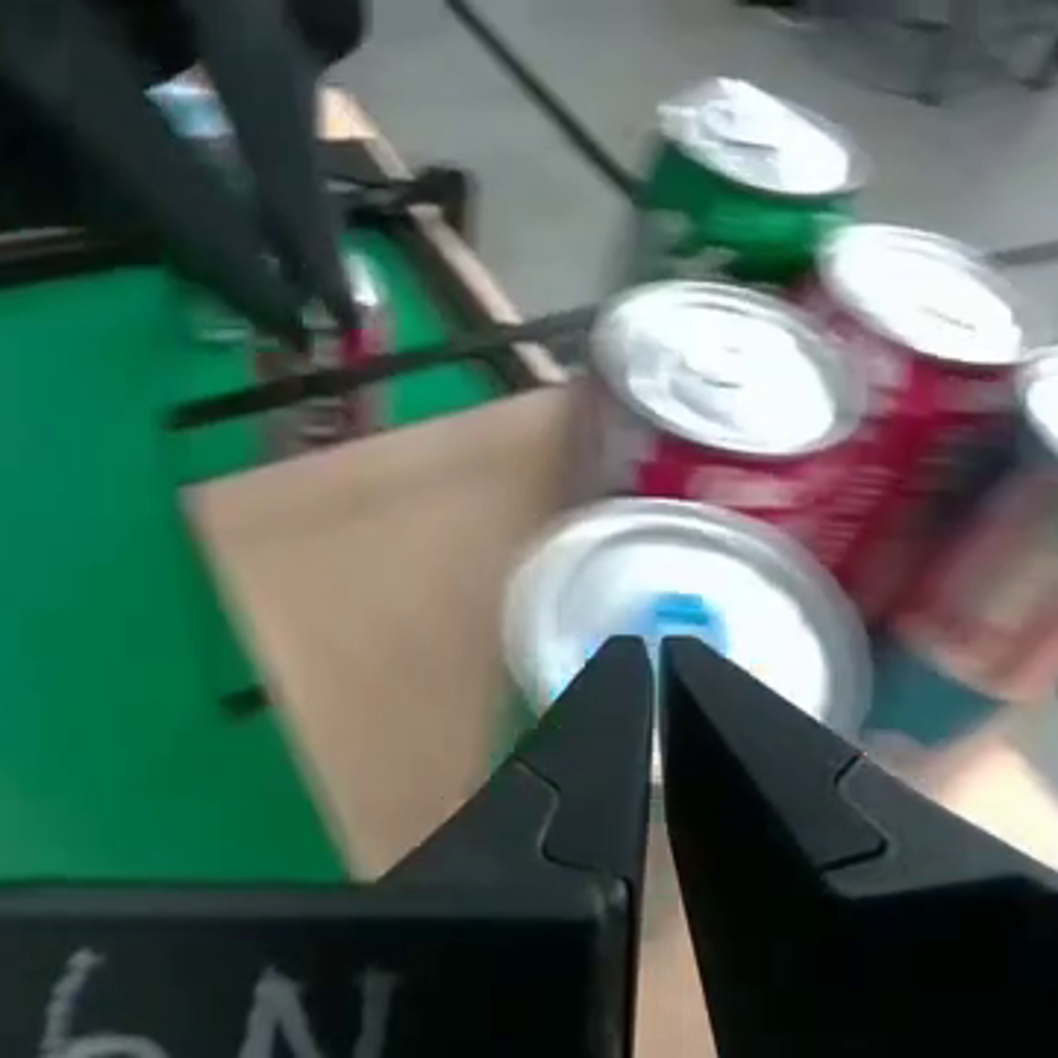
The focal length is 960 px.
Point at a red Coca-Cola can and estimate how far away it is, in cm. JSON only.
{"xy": [724, 395], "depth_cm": 19.8}
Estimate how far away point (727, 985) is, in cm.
7.8
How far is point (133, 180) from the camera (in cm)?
10.5
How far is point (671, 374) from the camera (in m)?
0.199
